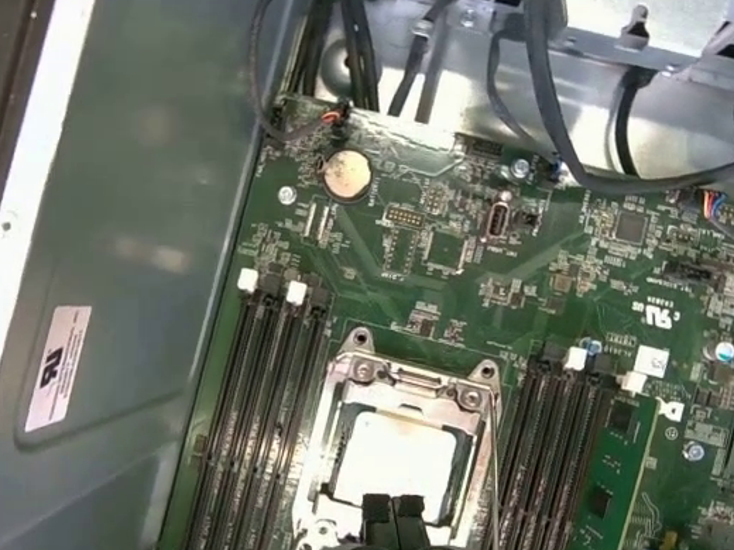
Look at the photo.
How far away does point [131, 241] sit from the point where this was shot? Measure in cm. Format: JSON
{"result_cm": 15.4}

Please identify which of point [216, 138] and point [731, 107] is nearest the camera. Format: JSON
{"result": "point [216, 138]"}

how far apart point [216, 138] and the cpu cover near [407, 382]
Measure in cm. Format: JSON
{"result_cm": 12.1}

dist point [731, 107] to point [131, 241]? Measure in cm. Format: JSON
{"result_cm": 26.1}

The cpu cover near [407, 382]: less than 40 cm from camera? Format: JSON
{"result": true}

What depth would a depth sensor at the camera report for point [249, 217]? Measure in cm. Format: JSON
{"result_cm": 24.5}

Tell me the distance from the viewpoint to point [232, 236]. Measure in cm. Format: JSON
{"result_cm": 23.9}

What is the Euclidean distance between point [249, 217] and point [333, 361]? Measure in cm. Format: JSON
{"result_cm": 7.2}

